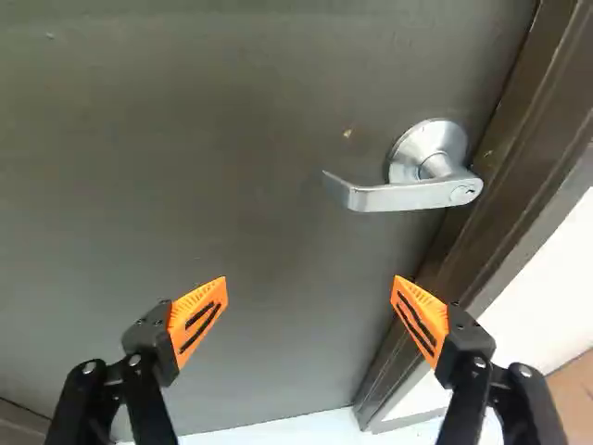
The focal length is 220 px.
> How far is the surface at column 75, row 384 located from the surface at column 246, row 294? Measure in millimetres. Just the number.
264
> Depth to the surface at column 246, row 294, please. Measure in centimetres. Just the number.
35
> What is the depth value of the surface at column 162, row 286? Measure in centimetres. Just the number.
32
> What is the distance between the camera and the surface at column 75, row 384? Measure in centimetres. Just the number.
9
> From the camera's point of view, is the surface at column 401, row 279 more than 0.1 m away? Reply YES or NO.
YES
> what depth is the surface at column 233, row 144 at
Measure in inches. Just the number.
8
